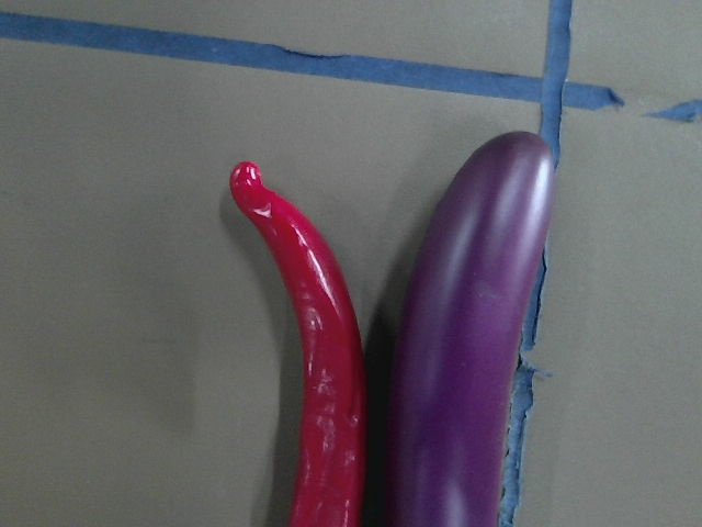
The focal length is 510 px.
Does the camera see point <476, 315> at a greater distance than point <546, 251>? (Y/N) N
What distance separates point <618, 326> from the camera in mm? 205 millimetres
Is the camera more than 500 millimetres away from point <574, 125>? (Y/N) N
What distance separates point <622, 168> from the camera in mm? 206 millimetres
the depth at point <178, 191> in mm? 196 millimetres
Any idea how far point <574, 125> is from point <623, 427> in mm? 123 millimetres
